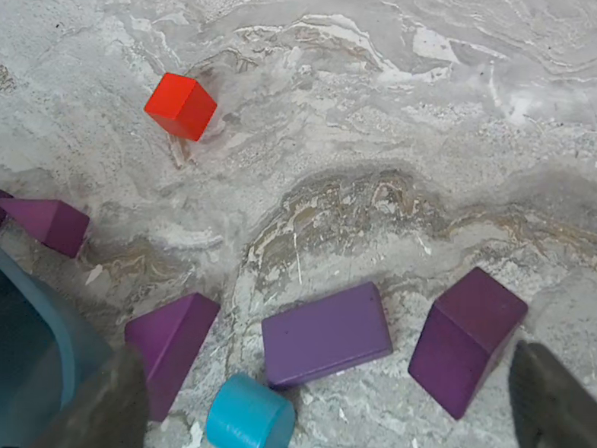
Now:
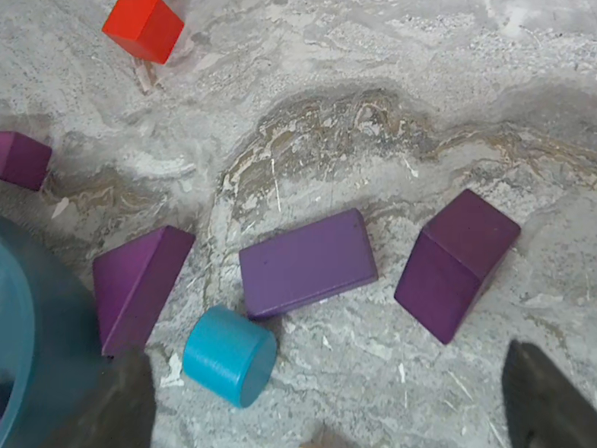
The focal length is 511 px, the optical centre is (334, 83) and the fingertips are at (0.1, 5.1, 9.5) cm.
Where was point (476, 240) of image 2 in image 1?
[485, 315]
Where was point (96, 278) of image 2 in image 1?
[126, 342]
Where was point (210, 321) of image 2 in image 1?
[232, 387]
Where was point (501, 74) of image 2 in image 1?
[507, 159]
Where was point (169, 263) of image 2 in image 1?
[195, 330]
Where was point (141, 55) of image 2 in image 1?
[176, 132]
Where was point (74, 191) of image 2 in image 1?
[108, 258]
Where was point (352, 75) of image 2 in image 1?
[370, 156]
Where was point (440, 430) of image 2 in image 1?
out of view
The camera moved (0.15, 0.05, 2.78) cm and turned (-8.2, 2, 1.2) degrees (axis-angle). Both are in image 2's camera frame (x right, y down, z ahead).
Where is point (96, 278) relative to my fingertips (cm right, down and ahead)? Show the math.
Same point in image 1: (126, 342)
Lens distortion: small
Without the rotation = (126, 342) rotated by (8.2, -2, -1.2) degrees = (123, 263)
Shift in x = 123 − 96 = 27 px
Pixels from centre = 123 − 334 = -211 px
Depth = (focal length × move right − pixels from centre × move ahead) / shift = (511 × 0.15 − (-211) × 2.78) / 27 = (76.65 − (-586.58)) / 27 = 663.23 / 27 = 24.6 cm
Right of the camera ≈ -11.4 cm
Down from the camera ≈ 8.7 cm
Offset = (right, down, depth) − fingertips = (-11.4, 8.7, 24.6) − (0.1, 5.1, 9.5) = (-11.5, 3.6, 15.1) cm
If I closed now, would that point be between the fingertips? no
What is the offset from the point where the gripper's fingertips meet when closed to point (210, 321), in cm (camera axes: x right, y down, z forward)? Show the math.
Same point in image 1: (232, 387)
Lens distortion: small, but non-square pixels can throw off triangulation
Depth by eye ≈ 22.0 cm
Right of the camera ≈ -5.3 cm
Down from the camera ≈ 9.6 cm
Offset = (right, down, depth) − fingertips = (-5.3, 9.6, 22.0) − (0.1, 5.1, 9.5) = (-5.4, 4.5, 12.5) cm
If I closed now, would that point be between the fingertips? no
